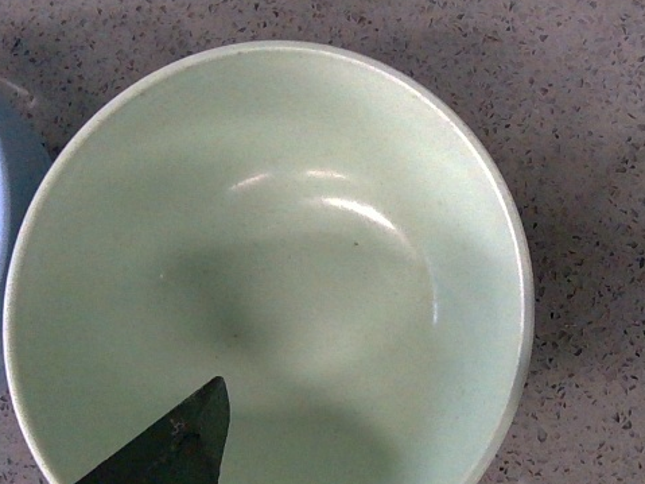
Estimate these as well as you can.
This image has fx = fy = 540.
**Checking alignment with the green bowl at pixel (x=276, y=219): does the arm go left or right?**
The green bowl at pixel (x=276, y=219)? left.

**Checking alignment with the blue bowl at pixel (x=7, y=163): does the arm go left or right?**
The blue bowl at pixel (x=7, y=163)? left.

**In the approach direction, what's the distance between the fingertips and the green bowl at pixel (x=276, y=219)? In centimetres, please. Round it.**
Approx. 9 centimetres.

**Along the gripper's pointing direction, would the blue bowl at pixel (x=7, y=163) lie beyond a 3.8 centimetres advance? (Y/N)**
Y.

